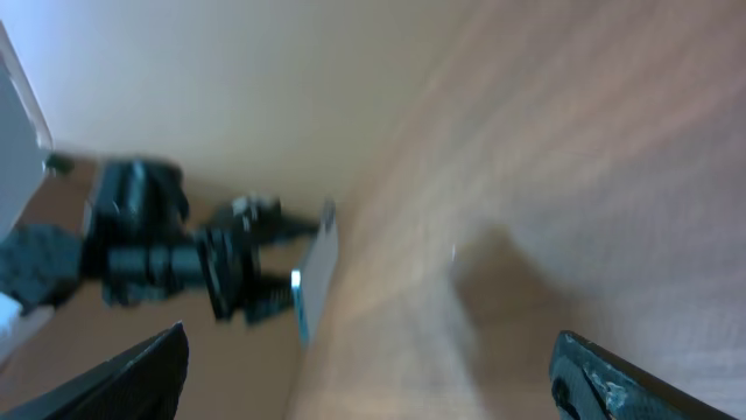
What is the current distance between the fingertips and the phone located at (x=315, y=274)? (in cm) 23.9
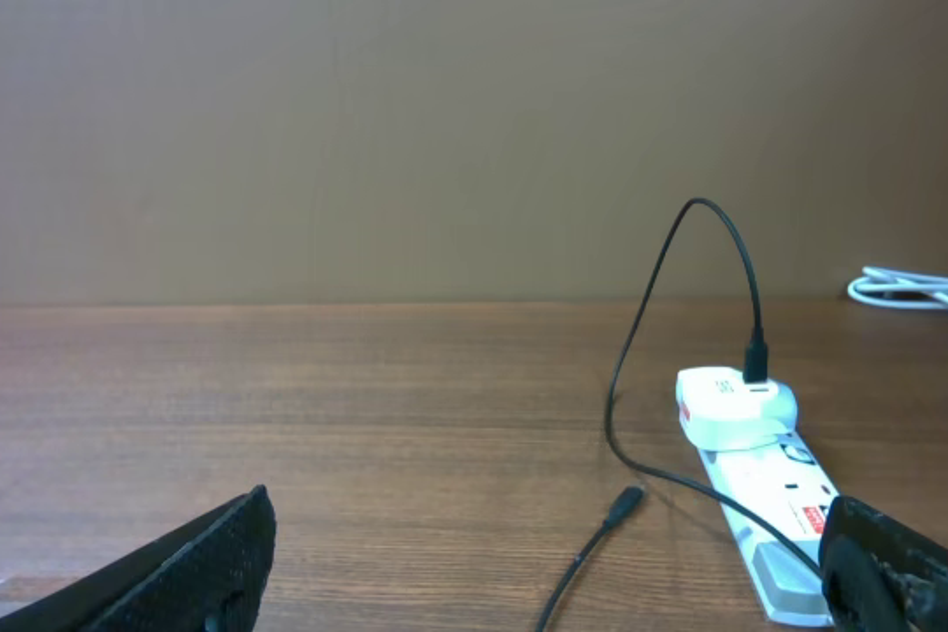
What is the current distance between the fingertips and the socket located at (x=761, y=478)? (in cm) 27.1
